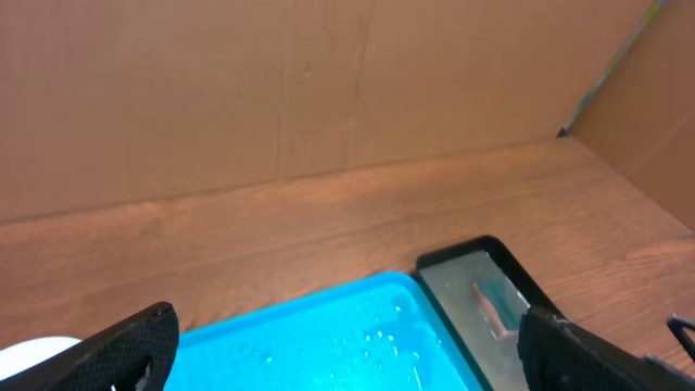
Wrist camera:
Operator: Measured from the camera, is point (598, 110) farther than the tray @ (325, 337)?
Robot: Yes
Operator: Range to point (487, 348)?
Robot: I'd say 539 mm.
Operator: What distance is point (355, 356) from the camera at?
Robot: 499 mm from the camera.
Operator: So how far is the tray @ (325, 337) from point (598, 110)?
Robot: Just about 1000 mm.
Operator: How far from the camera would you say point (108, 146) is?
Robot: Close to 538 mm.
Operator: Tell me: point (386, 188) or point (98, 234), which is nearer the camera?
Robot: Point (98, 234) is in front.
